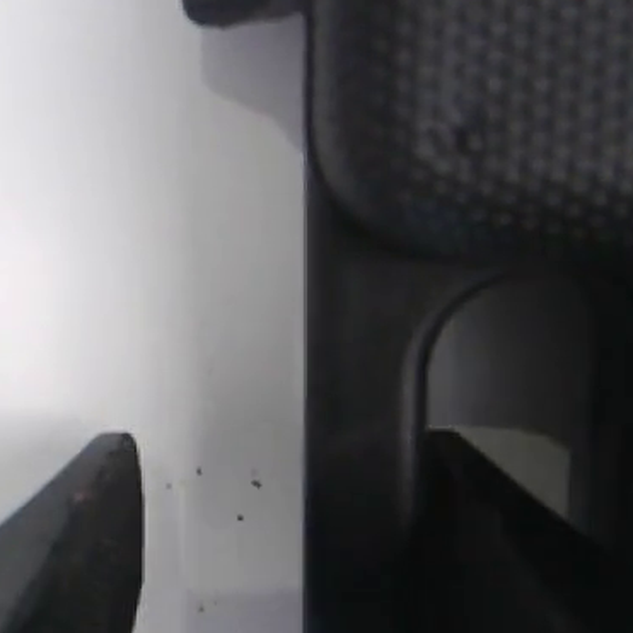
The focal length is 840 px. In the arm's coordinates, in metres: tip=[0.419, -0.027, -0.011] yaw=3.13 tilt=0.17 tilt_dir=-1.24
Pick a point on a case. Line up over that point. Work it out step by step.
Case: at (545, 104)
Where the gripper would land: (284, 482)
Error right in the image ≈ 0.024 m
Error up in the image ≈ 0.057 m
Image right, in the arm's axes = (cos(yaw), sin(yaw)) = (cos(3.13), sin(3.13)) = (-1.000, 0.012)
Image up, in the arm's axes = (-sin(yaw), cos(yaw)) = (-0.012, -1.000)
Move = error right × image right + error up × image up = 0.024 × (-1.000, 0.012) + 0.057 × (-0.012, -1.000) = (-0.025, -0.057) m
New position = tip + move = (0.419, -0.027) + (-0.025, -0.057) = (0.394, -0.084) m
Distance to move = √((-0.025)² + (-0.057)²) = 0.062 m
Already lined up (within 0.02 m)? 0.062 ≥ 0.02, so no
